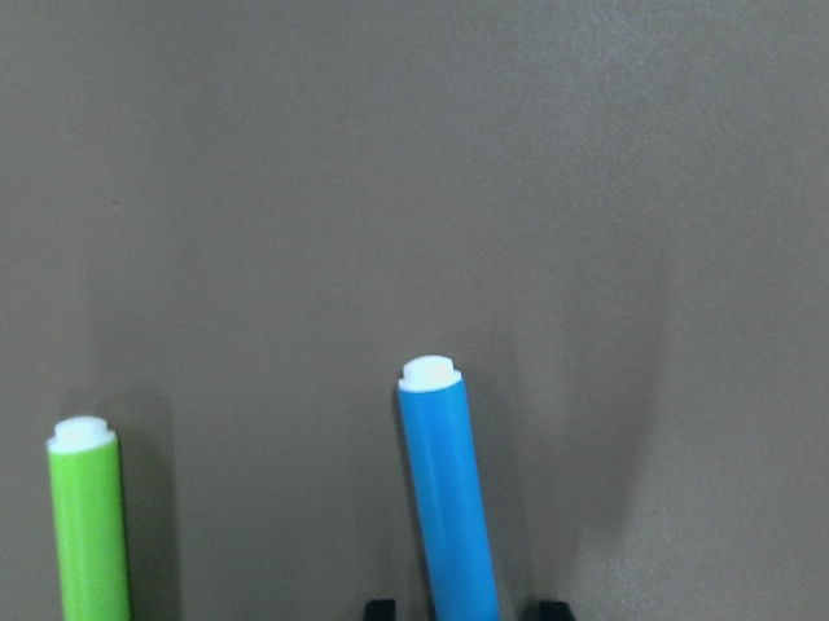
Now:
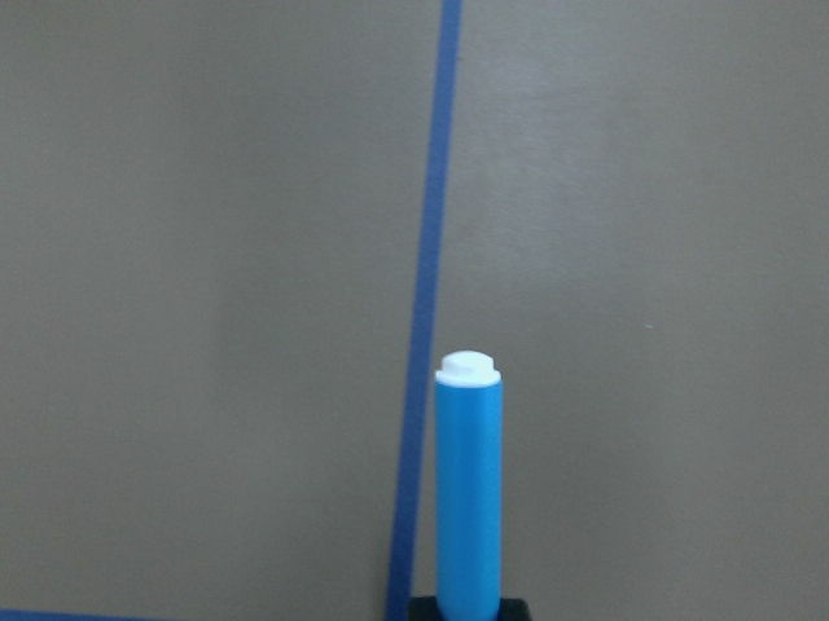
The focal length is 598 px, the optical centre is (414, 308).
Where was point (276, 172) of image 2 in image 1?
out of view
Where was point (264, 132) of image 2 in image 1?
out of view
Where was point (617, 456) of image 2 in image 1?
out of view
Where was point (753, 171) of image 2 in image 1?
out of view
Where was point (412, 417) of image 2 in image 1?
out of view
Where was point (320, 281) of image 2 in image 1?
out of view
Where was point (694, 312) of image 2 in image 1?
out of view
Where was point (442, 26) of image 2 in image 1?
out of view
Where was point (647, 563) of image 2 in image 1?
out of view
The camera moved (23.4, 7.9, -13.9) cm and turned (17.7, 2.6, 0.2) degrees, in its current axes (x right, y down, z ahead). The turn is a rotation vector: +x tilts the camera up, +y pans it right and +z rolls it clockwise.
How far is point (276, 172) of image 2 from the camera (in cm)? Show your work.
Same point in image 1: out of view, so can't triangulate
Estimated depth ≈ 28.7 cm
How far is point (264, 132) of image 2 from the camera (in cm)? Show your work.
Same point in image 1: out of view, so can't triangulate
Estimated depth ≈ 29.1 cm
